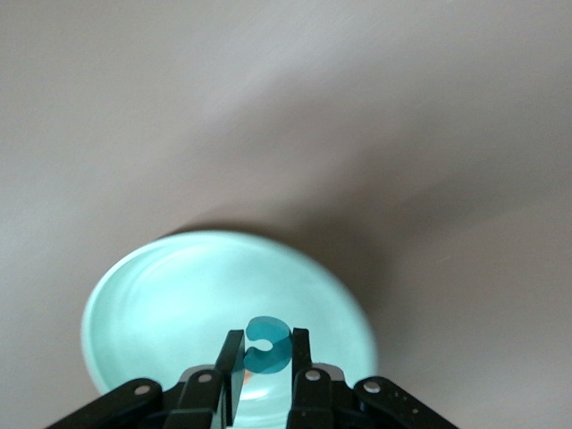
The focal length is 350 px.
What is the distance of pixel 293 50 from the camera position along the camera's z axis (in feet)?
0.599

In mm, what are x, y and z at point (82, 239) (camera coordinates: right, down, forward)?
(-139, 14, 233)

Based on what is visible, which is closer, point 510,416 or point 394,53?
point 394,53

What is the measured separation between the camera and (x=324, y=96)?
0.622ft

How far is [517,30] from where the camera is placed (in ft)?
0.564

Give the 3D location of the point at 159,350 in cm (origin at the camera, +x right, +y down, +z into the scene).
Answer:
(-9.5, 9.7, 25.3)

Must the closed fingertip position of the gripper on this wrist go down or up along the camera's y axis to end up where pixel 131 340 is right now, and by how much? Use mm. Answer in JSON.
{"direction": "down", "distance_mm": 26}

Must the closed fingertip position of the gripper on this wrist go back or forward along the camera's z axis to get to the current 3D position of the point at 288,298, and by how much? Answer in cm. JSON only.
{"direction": "forward", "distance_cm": 6.3}

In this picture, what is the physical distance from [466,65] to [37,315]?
13.00 inches

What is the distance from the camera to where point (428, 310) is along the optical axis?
0.231 metres

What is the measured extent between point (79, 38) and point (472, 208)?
0.243 metres

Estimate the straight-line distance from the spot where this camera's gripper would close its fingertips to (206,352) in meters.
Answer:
0.105

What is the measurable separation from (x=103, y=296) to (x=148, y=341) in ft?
0.168

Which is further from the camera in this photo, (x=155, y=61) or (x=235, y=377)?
(x=155, y=61)

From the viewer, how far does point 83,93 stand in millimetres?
199

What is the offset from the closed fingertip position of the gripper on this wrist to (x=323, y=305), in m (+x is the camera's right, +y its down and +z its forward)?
(0.033, -0.007, 0.058)

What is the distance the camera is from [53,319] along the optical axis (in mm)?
259

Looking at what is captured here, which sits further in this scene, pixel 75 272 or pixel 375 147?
pixel 75 272

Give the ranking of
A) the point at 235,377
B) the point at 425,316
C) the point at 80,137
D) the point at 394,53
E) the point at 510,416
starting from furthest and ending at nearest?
1. the point at 510,416
2. the point at 425,316
3. the point at 80,137
4. the point at 394,53
5. the point at 235,377

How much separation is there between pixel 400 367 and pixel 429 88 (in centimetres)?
18.9

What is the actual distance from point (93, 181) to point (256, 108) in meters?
0.114

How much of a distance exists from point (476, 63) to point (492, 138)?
4.1 centimetres

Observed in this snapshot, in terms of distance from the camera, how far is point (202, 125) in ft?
0.656

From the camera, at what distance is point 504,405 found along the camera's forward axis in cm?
25.4

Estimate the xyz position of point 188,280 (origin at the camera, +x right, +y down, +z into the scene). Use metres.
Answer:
(-0.067, 0.041, 0.229)

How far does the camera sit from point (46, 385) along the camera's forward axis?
28.4cm

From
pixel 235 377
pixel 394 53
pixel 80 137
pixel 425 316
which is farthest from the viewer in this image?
pixel 425 316
